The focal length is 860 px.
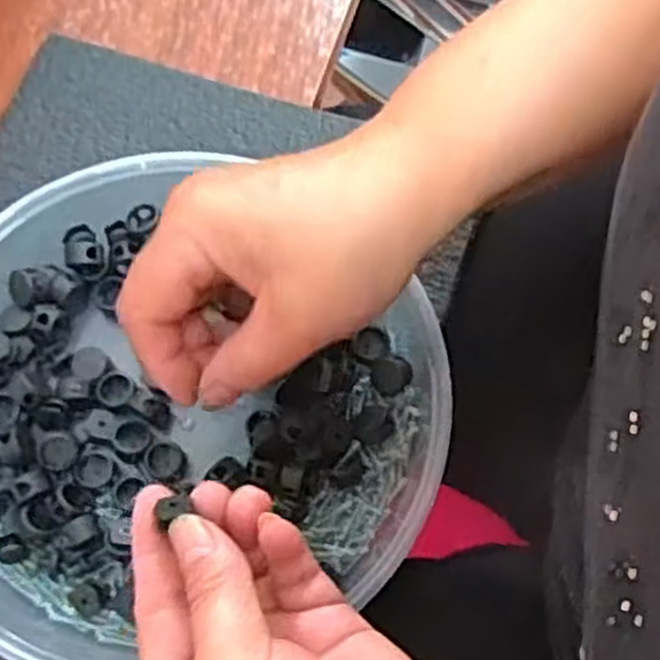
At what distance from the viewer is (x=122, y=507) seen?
1.235 ft

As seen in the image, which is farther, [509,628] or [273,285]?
[509,628]

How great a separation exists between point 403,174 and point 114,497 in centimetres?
19.5

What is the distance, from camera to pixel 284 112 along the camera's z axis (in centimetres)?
45.2

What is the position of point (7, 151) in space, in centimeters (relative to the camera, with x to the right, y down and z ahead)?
(-16.4, -8.8, 47.2)

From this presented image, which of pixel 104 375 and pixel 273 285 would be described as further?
pixel 104 375

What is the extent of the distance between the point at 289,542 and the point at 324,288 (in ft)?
0.275

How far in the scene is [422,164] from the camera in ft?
0.938

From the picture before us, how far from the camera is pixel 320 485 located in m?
0.368

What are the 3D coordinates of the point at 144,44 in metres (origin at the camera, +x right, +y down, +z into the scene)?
(-0.096, -0.148, 0.489)

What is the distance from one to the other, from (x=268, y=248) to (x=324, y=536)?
13.9 centimetres

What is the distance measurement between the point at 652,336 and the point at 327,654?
155 millimetres

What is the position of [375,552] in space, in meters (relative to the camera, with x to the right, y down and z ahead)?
(0.019, 0.095, 0.351)

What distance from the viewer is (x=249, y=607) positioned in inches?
9.92

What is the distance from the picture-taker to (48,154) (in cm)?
46.8

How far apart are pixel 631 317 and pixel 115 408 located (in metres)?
0.265

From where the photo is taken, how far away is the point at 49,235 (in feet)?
1.394

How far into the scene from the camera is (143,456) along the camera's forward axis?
38.7cm

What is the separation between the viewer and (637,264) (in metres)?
0.192

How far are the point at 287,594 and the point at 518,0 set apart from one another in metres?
0.213
